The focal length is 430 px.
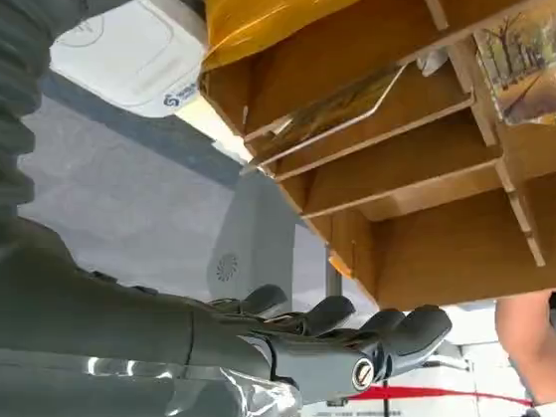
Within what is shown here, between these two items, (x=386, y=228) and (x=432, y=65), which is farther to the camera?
(x=386, y=228)

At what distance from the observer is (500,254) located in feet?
0.699

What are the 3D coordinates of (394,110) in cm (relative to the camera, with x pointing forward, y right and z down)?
(17.5, 4.8, -4.0)

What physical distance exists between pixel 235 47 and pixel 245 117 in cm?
3.2

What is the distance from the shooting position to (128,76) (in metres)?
0.239

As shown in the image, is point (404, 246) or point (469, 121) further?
point (404, 246)

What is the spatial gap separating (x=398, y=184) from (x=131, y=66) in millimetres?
150

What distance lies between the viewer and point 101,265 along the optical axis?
304.3 cm

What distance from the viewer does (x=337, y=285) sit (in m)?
1.580

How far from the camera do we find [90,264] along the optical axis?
300.8cm

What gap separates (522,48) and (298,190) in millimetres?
119

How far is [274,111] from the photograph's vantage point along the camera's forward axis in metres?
0.191

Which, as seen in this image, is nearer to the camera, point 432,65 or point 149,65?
point 432,65

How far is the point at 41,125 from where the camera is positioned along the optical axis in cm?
157.4

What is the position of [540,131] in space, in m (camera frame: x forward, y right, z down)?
(0.198, 0.128, -0.037)

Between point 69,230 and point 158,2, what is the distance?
2526 mm

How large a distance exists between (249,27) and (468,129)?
0.100 metres

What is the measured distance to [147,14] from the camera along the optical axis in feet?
0.670

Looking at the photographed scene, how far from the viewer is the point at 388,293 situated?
25.0 cm

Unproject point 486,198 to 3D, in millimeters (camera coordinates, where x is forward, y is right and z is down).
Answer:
(230, 117, -6)
